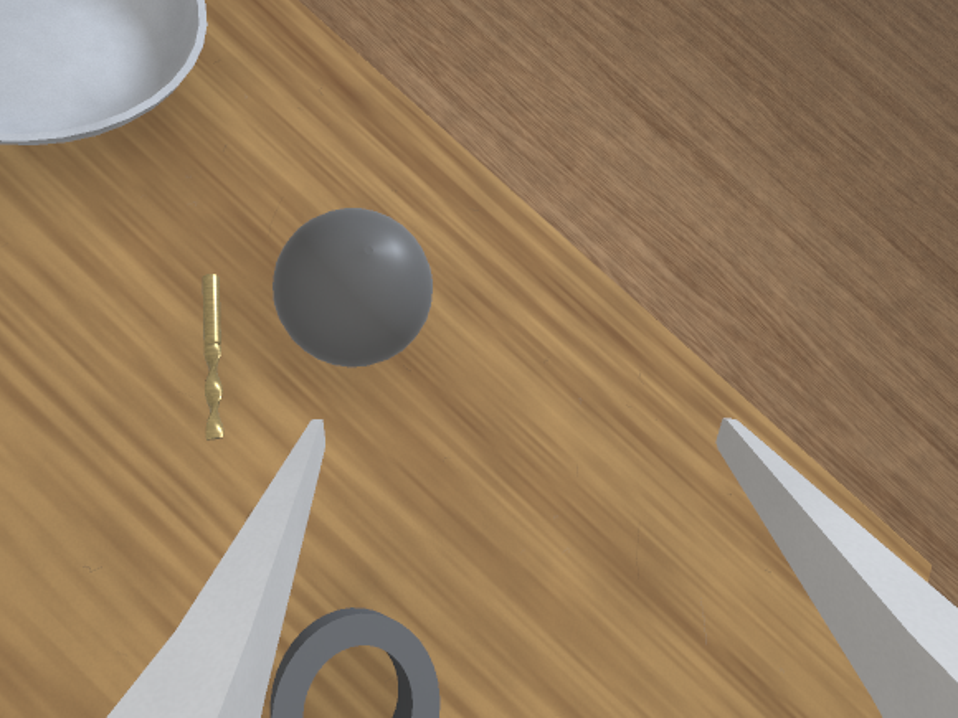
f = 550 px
By how much, and which way, is the roll of tape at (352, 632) off to the side of the gripper? Use meters.
Answer:
left by 0.047
How far in the gripper's pointing direction does the bowl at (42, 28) lie beyond the fingertips? Use meters. Just the number.
Answer:
0.142
wrist camera vertical offset from the gripper's centerline to the roll of tape
Use meters.
Answer:
down by 0.067
